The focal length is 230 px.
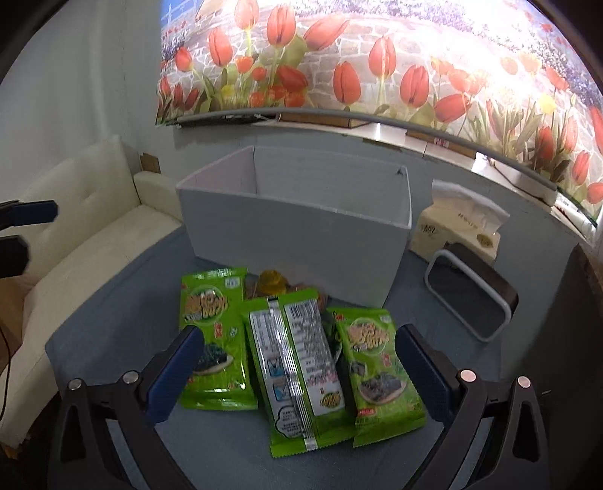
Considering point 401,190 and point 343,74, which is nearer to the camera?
point 401,190

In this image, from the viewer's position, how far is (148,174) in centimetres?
100.4

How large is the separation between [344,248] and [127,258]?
856 millimetres

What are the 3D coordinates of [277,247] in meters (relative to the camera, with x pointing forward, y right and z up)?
(0.261, -0.022, 0.015)

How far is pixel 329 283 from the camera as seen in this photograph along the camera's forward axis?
26.7cm

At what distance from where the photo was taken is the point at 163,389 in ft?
0.213

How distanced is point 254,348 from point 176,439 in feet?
0.421

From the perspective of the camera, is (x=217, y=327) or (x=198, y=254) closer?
(x=217, y=327)

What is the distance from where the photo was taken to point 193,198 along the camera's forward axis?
26.5 centimetres

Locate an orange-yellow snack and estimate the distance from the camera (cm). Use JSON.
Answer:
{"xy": [271, 283], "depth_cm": 26.8}

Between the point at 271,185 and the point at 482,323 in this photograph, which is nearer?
the point at 482,323

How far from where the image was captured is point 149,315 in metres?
0.256

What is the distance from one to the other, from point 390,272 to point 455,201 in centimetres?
16.9

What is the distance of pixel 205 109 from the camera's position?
556 millimetres

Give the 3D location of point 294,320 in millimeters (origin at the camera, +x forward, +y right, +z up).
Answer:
(204, -2, -55)

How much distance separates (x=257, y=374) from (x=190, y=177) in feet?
0.873

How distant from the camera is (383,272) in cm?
22.7

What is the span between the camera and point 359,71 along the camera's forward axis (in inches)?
13.57

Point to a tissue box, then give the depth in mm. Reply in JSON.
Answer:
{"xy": [460, 234], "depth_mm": 266}
